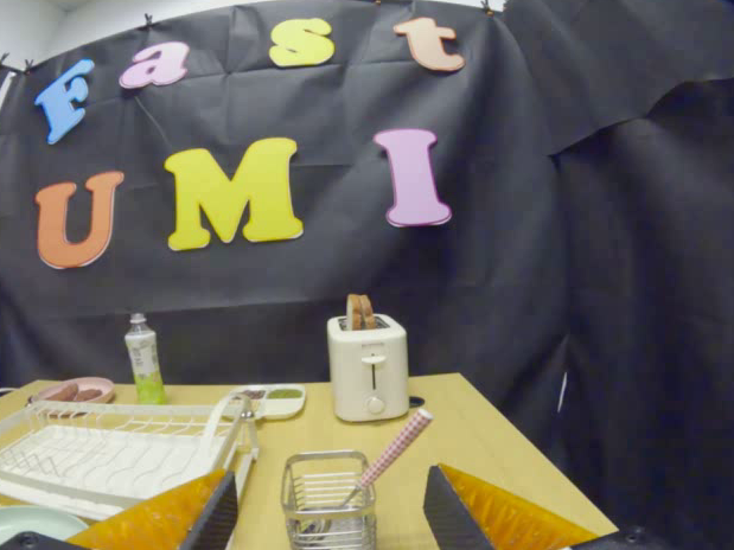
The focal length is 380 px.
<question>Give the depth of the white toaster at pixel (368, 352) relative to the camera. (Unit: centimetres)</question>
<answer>about 58.2 centimetres</answer>
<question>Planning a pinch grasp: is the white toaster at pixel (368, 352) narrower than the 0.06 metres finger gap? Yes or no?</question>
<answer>no</answer>
